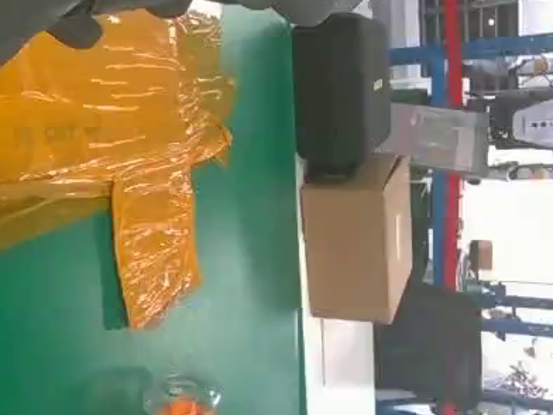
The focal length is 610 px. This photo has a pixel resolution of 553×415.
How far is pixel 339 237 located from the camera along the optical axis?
882 millimetres

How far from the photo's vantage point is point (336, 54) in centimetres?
83.8

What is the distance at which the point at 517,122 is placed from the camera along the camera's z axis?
3.012 metres

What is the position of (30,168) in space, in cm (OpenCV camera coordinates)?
(-15.0, -2.3, 35.0)

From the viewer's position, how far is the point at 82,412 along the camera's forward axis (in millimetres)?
410

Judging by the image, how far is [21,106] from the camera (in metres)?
0.340

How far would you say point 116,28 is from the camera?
1.451ft

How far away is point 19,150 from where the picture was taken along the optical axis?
33.9 cm

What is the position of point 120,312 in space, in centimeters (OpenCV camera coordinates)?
(-12.1, 8.1, 45.6)

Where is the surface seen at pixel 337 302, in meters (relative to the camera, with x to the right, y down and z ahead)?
(0.085, 0.138, 0.909)

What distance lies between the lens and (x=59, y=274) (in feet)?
1.268

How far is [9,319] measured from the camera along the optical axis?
1.119 feet
